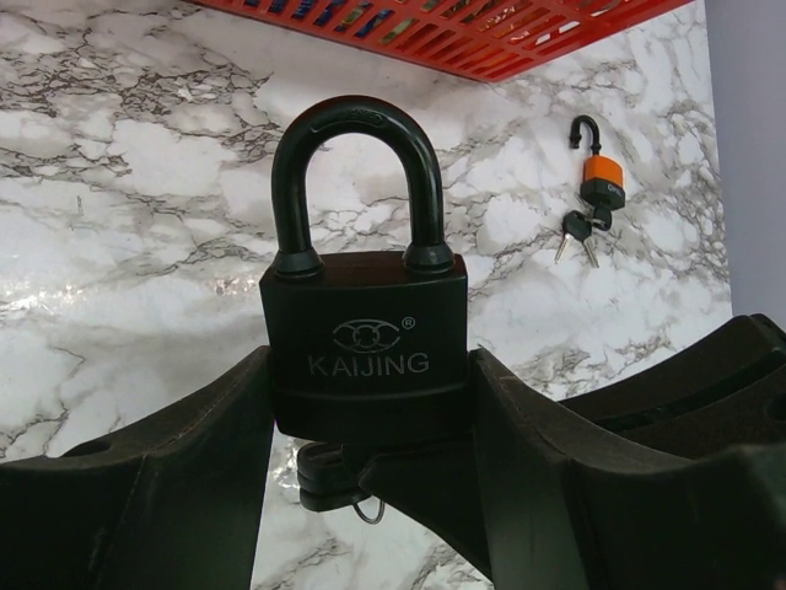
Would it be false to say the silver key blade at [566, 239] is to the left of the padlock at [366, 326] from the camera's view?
yes
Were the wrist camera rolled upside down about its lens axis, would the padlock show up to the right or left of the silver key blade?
right
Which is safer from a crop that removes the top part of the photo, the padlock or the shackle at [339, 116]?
the padlock
